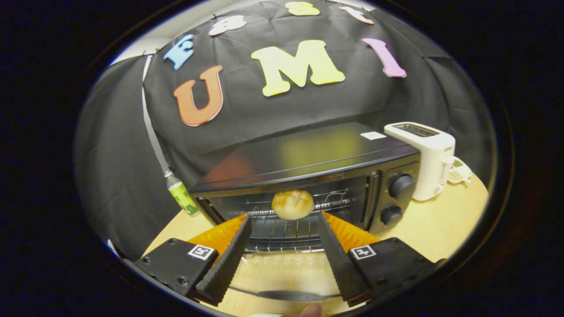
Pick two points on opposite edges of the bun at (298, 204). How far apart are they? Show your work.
True size ~ 7.1 cm
Edges: (271, 204), (314, 204)
Size in pixels = 314 - 271 = 43 px
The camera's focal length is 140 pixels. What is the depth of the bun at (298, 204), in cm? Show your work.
Depth = focal length * true size / size in pixels = 140 * 7.1 / 43 = 23.1 cm
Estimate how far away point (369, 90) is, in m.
0.466
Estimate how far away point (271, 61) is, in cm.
46.9
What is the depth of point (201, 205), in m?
0.182
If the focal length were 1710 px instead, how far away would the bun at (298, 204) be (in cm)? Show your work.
Depth = focal length * true size / size in pixels = 1710 * 7.1 / 43 = 282.3 cm
